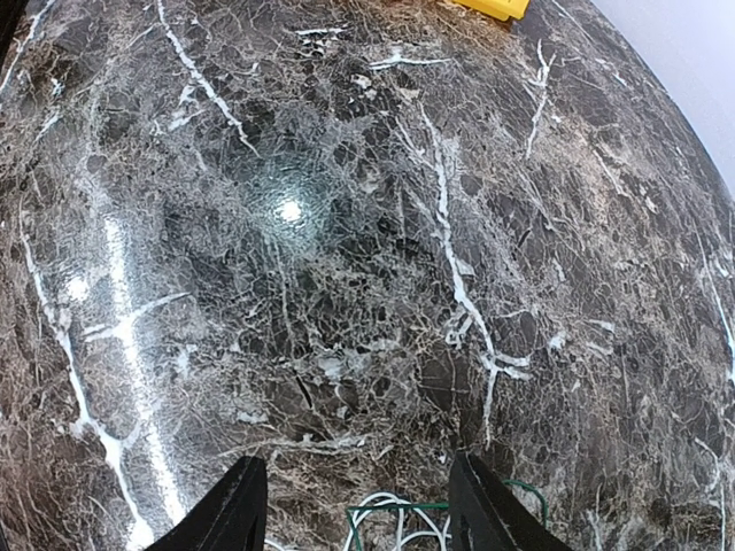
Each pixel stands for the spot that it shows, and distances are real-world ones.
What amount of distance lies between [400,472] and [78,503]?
0.185 m

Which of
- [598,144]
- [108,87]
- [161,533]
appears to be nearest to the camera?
[161,533]

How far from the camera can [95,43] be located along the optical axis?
0.867 feet

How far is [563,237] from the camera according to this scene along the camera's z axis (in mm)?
242

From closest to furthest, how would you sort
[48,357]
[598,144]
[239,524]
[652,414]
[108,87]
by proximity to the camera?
[239,524] → [48,357] → [652,414] → [108,87] → [598,144]

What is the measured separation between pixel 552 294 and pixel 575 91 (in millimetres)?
207

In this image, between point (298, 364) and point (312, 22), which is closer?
point (298, 364)

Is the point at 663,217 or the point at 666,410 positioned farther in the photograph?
the point at 663,217

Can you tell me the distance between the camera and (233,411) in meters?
0.189

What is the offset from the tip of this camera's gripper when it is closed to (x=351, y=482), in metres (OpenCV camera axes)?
(-0.003, 0.054, 0.090)

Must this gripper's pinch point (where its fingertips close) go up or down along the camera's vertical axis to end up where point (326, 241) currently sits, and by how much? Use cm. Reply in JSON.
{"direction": "up", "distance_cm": 7.2}

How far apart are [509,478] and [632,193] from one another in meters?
0.240

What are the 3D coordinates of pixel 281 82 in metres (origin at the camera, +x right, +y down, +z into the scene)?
(-0.055, -0.141, 0.259)

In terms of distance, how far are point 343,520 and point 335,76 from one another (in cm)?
28.8

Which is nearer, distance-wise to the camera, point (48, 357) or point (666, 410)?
point (48, 357)

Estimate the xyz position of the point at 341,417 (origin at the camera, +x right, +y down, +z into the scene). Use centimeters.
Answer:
(-0.8, 7.2, 19.4)

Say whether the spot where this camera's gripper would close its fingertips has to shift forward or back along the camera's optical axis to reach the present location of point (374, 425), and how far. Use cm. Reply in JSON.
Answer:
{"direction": "forward", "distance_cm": 10.1}

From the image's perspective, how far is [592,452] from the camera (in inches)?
7.79

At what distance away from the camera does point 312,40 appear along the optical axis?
0.908ft

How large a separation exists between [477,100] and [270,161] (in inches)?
6.43

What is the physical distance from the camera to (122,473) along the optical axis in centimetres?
17.0

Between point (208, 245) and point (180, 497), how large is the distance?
0.465 ft

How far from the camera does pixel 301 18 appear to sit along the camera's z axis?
0.938 feet

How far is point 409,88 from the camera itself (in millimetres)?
268

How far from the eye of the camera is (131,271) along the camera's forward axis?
206 mm

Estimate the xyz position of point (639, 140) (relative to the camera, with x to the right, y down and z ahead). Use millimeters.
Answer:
(262, -126, 287)

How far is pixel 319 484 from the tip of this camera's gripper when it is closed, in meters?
0.105
